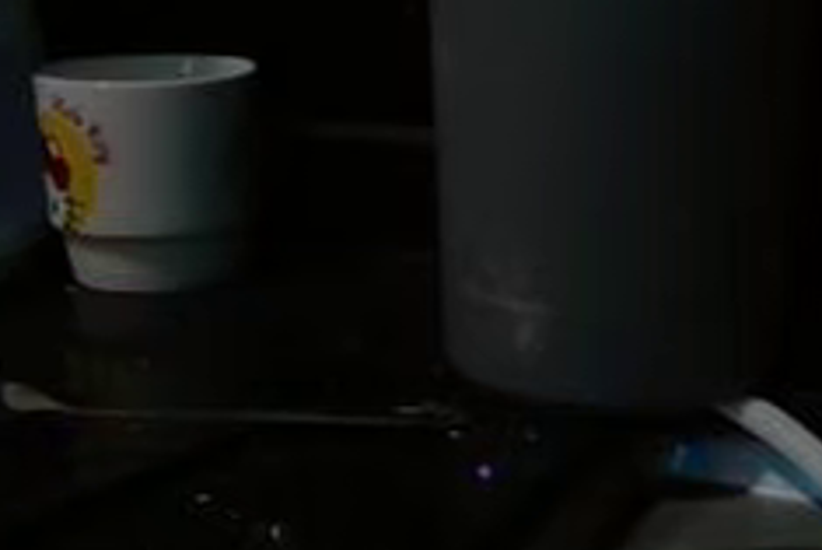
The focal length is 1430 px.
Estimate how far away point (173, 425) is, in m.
0.42
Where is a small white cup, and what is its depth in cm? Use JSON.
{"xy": [148, 176], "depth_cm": 52.5}
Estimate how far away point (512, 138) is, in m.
0.41
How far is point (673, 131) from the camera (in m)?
0.40
